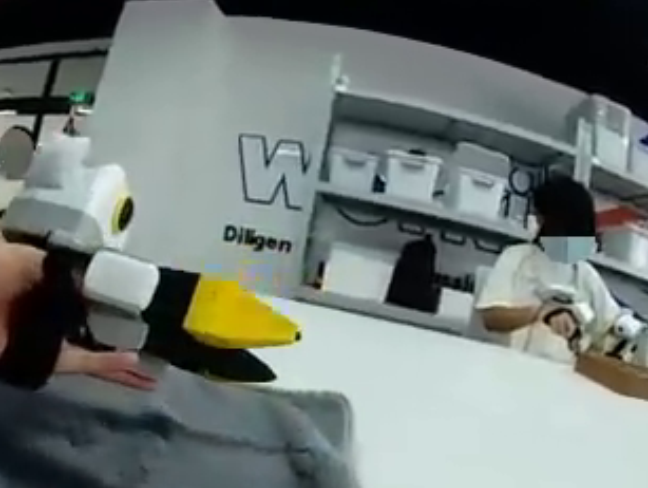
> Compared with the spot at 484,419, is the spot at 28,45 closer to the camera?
nope
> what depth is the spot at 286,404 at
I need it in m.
0.35 m
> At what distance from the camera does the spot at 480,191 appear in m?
2.26 m
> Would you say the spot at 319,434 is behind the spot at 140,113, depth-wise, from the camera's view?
nope
